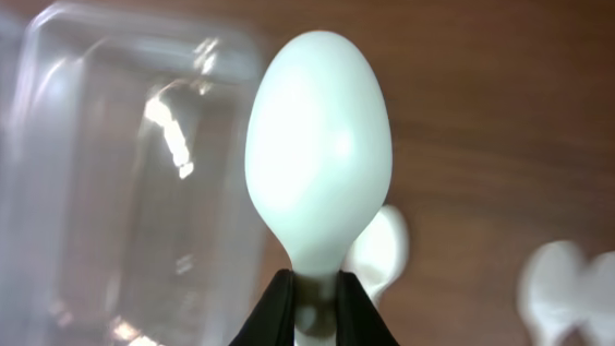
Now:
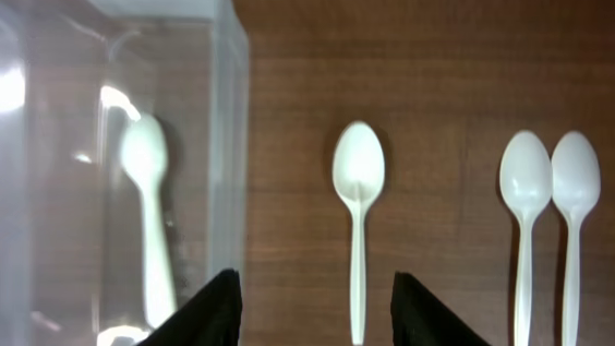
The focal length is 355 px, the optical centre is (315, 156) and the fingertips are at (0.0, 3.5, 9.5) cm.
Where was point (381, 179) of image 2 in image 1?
[392, 267]
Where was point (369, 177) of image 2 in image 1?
[384, 263]
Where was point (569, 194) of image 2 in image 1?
[602, 319]
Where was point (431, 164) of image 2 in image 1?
[452, 256]
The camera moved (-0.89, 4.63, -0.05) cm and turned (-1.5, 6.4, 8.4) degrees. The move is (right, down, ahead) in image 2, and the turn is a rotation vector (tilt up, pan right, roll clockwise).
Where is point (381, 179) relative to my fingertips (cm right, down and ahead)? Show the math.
In image 1: (392, 267)
Lens distortion: small
With the camera's turn undone = (392, 267) rotated by (1.5, -6.4, -8.4) degrees = (365, 246)
Shift in y = 246 - 179 = 67 px
Pixels from centre = 246 - 156 = 90 px
Depth = (focal length * move down - pixels from centre * move ahead) / shift = (355 * 4.63 - 90 * (-0.05)) / 67 = (1643.65 - (-4.5)) / 67 = 1648.15 / 67 = 24.6 cm
Right of the camera = (x - centre x) * depth / focal length = (381 - 315) * 24.6 / 355 = 4.6 cm
Down from the camera = (y - centre y) * depth / focal length = (179 - 156) * 24.6 / 355 = 1.6 cm
Offset = (right, down, depth) - fingertips = (4.6, 1.6, 24.6) - (0.0, 3.5, 9.5) = (4.6, -1.9, 15.1) cm
Is that point where the fingertips would close? no
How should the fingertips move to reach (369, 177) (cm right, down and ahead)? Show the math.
In image 1: (384, 263)
Lens distortion: small
With the camera's turn undone = (384, 263) rotated by (1.5, -6.4, -8.4) degrees = (357, 243)
Shift in y = 243 - 177 = 66 px
Pixels from centre = 243 - 156 = 87 px
Depth = (focal length * move down - pixels from centre * move ahead) / shift = (355 * 4.63 - 87 * (-0.05)) / 66 = (1643.65 - (-4.35)) / 66 = 1648 / 66 = 25.0 cm
Right of the camera = (x - centre x) * depth / focal length = (369 - 315) * 25.0 / 355 = 3.8 cm
Down from the camera = (y - centre y) * depth / focal length = (177 - 156) * 25.0 / 355 = 1.5 cm
Offset = (right, down, depth) - fingertips = (3.8, 1.5, 25.0) - (0.0, 3.5, 9.5) = (3.8, -2.0, 15.5) cm
Is that point where the fingertips would close? no
